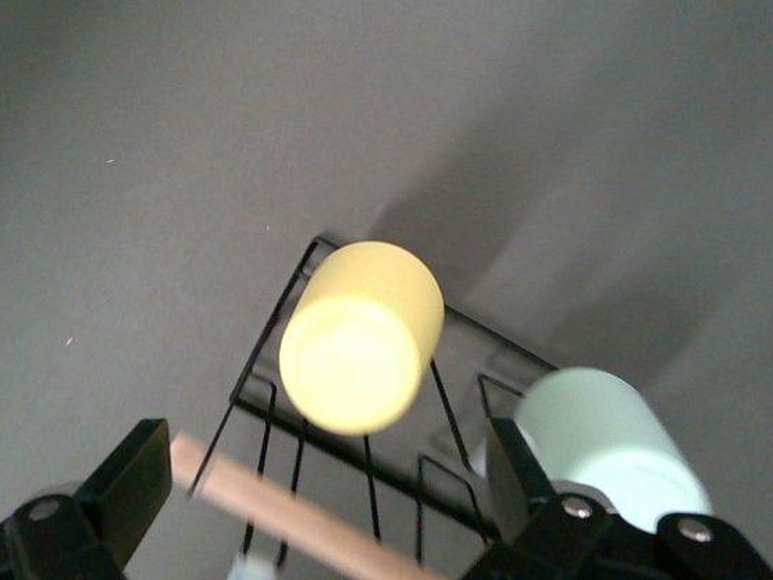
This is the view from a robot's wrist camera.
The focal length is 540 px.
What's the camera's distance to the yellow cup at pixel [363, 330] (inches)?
About 8.1 inches from the camera.

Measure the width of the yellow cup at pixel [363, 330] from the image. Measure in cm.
That'd be about 5.7 centimeters.

